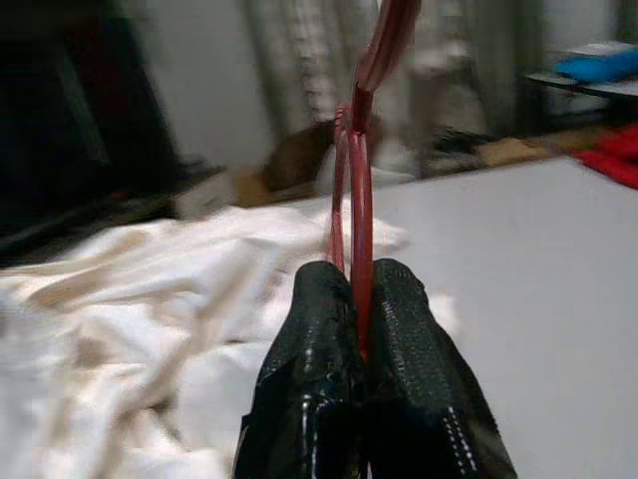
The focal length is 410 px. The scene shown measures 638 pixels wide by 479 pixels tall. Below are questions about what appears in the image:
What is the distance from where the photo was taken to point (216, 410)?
0.24 meters

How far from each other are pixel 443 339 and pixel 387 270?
2.2cm

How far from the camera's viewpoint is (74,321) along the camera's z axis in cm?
28.6

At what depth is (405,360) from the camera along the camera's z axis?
62 millimetres

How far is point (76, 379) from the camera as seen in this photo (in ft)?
0.80

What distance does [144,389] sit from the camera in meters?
0.25

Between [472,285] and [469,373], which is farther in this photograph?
[472,285]

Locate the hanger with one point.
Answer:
(361, 209)

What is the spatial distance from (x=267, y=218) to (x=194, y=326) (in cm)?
16.0

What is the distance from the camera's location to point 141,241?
378mm

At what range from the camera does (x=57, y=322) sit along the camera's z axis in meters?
0.29

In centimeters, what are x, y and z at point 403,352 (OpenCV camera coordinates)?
(1.4, 1.8, 6.4)

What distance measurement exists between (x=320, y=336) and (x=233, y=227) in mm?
336

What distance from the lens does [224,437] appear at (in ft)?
0.78

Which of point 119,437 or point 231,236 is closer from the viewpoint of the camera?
point 119,437

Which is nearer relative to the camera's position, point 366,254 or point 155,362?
point 366,254

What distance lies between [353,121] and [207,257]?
238 millimetres

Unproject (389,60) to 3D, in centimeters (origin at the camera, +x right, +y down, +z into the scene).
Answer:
(1.4, -3.3, 7.5)
